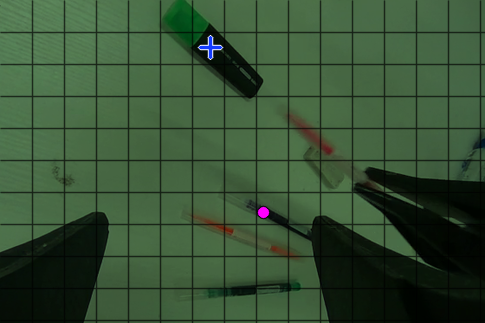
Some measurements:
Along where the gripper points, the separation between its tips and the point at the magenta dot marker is 10.8 cm.
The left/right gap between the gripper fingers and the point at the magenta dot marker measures 4.8 cm right.
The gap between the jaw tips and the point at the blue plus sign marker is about 19.1 cm.
